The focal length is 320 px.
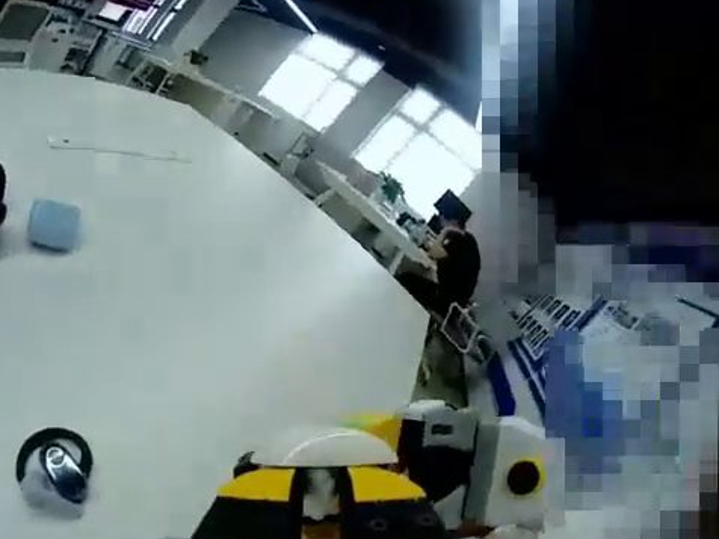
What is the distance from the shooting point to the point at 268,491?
78 millimetres

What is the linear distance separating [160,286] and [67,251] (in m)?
0.095

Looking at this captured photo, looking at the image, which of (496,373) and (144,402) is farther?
(496,373)

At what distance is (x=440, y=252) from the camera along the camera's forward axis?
7.889 ft

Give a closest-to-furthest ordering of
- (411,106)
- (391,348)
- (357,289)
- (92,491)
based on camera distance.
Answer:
(92,491) < (391,348) < (357,289) < (411,106)

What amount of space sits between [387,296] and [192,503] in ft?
2.024

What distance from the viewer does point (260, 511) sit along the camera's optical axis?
0.067 m

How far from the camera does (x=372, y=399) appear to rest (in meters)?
0.344

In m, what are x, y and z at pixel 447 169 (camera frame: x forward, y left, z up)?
(4.556, -1.353, 1.528)

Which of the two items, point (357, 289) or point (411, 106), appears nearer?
point (357, 289)

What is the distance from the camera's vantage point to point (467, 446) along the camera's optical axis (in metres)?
0.166

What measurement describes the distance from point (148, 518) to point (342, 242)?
731mm

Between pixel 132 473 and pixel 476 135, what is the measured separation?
5210 millimetres

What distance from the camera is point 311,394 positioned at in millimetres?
277

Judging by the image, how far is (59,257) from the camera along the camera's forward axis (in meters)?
0.170

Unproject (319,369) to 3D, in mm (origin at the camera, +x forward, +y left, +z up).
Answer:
(319, 41, -104)

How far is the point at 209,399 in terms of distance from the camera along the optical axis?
0.629 feet

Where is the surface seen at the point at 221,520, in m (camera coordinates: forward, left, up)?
(0.058, 0.035, -0.065)

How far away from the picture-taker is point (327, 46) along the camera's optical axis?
4539 millimetres

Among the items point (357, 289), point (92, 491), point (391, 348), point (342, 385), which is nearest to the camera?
point (92, 491)

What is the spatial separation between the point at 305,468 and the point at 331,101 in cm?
542.6

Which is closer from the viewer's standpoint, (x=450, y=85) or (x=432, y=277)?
(x=432, y=277)
